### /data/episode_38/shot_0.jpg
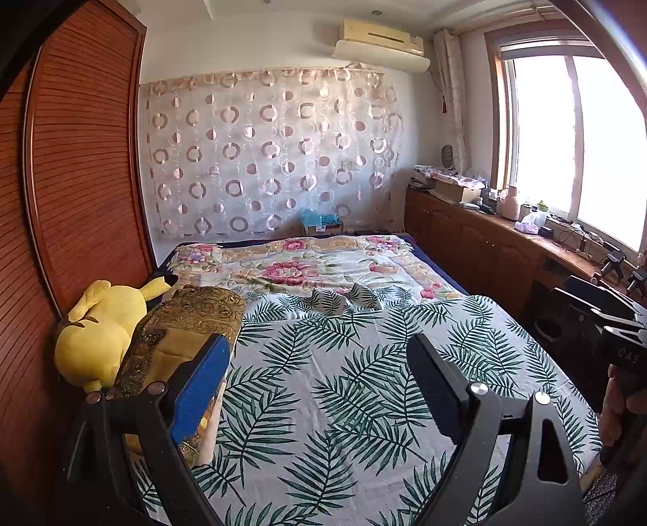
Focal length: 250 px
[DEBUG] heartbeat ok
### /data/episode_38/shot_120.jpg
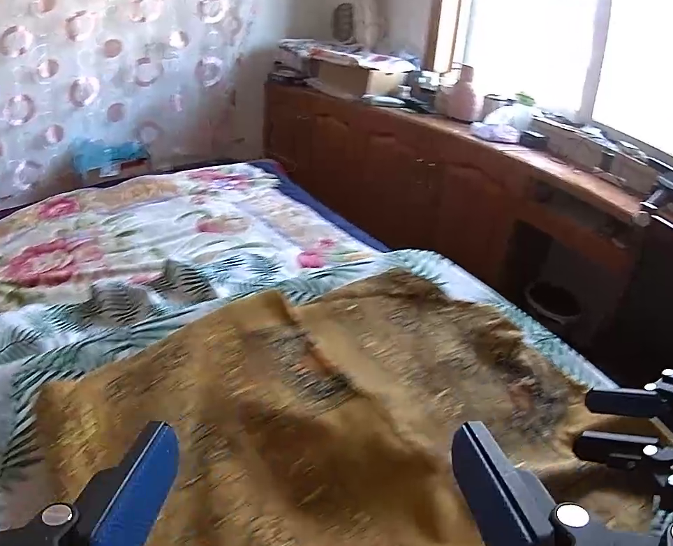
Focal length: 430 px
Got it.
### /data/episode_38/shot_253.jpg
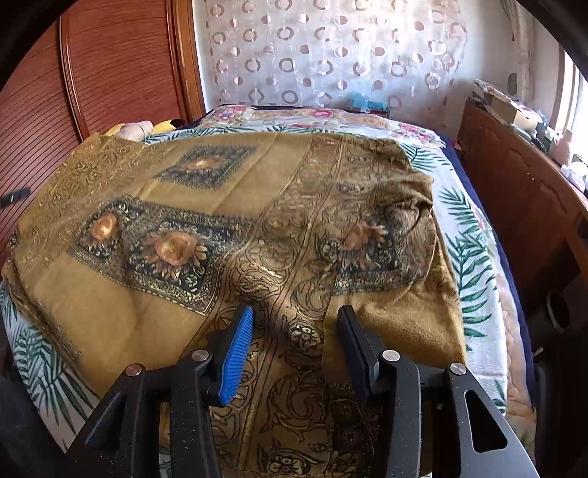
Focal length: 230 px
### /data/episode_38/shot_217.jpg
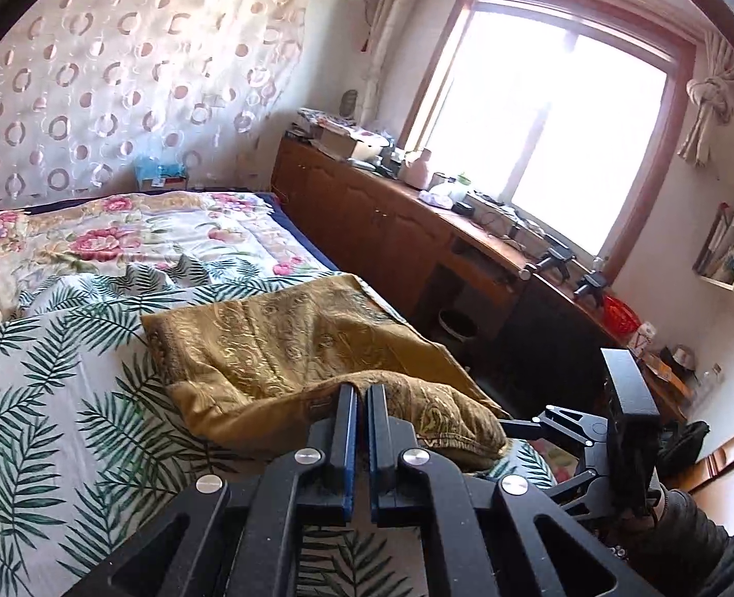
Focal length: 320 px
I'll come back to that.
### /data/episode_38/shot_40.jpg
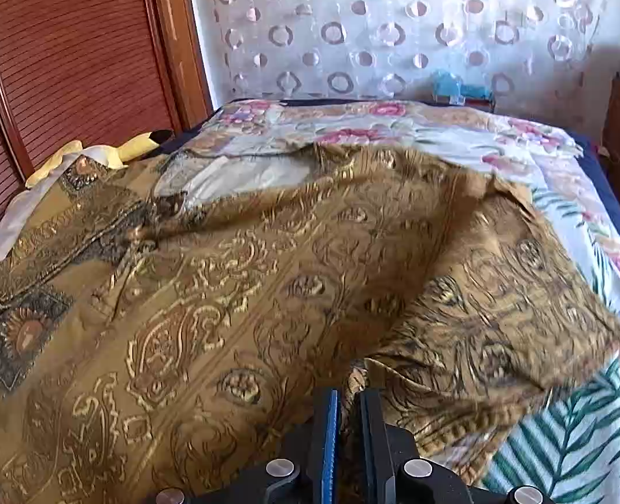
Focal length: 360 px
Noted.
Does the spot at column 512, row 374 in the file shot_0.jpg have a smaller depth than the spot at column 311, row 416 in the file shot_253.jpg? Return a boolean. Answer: false
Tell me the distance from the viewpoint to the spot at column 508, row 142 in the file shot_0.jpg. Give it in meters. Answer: 1.32 metres
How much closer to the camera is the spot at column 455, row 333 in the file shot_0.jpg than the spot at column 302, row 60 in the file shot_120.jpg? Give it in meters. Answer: 1.48 metres
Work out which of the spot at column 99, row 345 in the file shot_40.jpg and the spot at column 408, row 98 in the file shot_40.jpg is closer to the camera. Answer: the spot at column 99, row 345 in the file shot_40.jpg
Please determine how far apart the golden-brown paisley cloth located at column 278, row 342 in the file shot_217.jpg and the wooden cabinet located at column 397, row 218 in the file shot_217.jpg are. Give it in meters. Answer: 1.27 metres
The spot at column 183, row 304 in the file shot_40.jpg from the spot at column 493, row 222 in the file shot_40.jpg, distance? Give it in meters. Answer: 0.19 metres
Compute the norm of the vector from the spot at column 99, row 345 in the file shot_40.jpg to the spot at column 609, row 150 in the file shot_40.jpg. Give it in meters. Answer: 2.15 metres
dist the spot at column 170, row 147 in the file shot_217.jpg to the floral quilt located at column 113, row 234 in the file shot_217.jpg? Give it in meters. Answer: 1.04 metres
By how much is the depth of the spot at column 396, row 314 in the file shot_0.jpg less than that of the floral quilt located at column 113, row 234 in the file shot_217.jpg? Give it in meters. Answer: 0.37 metres
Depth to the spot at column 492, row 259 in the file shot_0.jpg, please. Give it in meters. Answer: 1.29 metres
